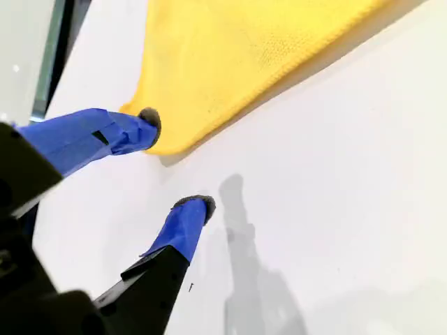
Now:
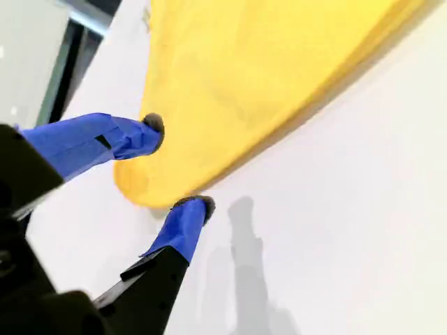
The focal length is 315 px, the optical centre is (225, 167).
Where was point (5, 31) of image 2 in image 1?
out of view
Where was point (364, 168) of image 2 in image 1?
[417, 104]
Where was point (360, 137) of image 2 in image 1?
[413, 68]
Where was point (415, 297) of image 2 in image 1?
out of view
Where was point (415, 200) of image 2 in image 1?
out of view
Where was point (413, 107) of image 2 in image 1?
out of view
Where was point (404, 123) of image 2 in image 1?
out of view
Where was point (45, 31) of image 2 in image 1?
out of view
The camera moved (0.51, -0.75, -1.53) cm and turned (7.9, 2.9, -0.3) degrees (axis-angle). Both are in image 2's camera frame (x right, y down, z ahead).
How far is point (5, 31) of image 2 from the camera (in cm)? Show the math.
Match in image 1: out of view, so can't triangulate
Estimated depth ≈ 204.9 cm
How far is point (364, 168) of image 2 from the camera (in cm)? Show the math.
Match in image 1: (417, 104)
Lens distortion: small
Without the rotation = (417, 104) rotated by (-7.9, -2.9, 0.3) degrees = (393, 150)
Disparity in x = 393 − 364 = 29 px
Pixels from centre = 393 − 225 = 168 px
Depth = (focal length × move right − pixels from centre × move ahead) / disparity = (315 × 0.51 − 168 × (-1.53)) / 29 = (160.65 − (-257.04)) / 29 = 417.69 / 29 = 14.4 cm
